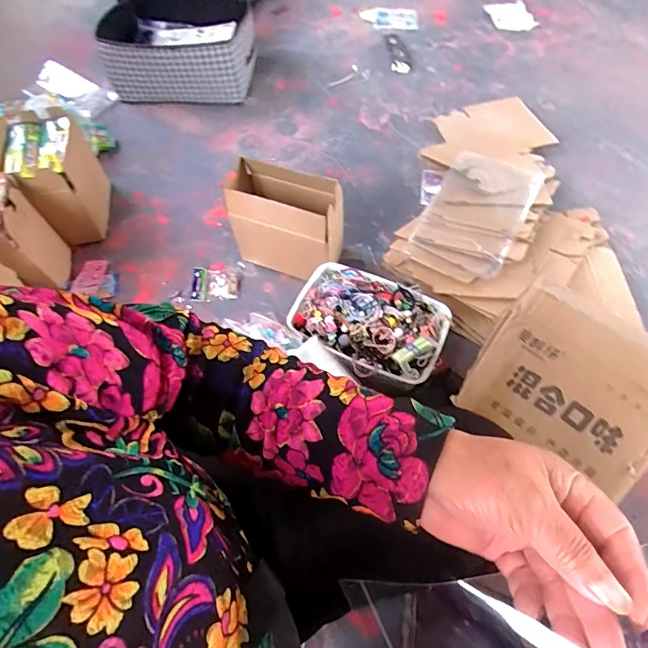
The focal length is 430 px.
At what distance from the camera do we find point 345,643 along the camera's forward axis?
0.686m

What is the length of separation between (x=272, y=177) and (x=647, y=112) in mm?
1219

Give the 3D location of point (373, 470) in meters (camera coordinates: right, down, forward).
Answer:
(0.029, 0.085, 0.251)

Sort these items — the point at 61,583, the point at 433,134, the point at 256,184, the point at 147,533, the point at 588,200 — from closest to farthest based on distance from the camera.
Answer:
1. the point at 61,583
2. the point at 147,533
3. the point at 256,184
4. the point at 588,200
5. the point at 433,134

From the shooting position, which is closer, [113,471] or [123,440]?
[113,471]

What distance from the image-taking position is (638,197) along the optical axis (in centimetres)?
115.2

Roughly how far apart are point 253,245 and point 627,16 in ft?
5.725

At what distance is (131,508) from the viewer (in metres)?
0.222

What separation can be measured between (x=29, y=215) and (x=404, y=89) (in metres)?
1.209

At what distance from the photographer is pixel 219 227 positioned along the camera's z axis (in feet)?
3.735

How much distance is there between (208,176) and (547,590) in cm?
132.6

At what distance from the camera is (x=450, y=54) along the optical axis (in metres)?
1.503

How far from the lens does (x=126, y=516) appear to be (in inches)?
8.52

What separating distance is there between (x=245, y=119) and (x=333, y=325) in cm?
93.5

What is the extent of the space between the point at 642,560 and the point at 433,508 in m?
0.102

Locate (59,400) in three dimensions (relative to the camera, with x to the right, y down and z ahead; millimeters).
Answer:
(-120, 35, 196)

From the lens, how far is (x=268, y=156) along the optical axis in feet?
4.271

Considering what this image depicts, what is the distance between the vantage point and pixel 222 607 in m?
0.232

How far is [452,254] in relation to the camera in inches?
35.82

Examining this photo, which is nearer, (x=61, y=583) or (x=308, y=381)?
(x=61, y=583)

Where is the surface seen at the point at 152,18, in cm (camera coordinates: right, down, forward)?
(-59.8, -106.4, 150.8)

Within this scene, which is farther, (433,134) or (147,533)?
(433,134)

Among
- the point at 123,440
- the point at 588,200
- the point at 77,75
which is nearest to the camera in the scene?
the point at 123,440
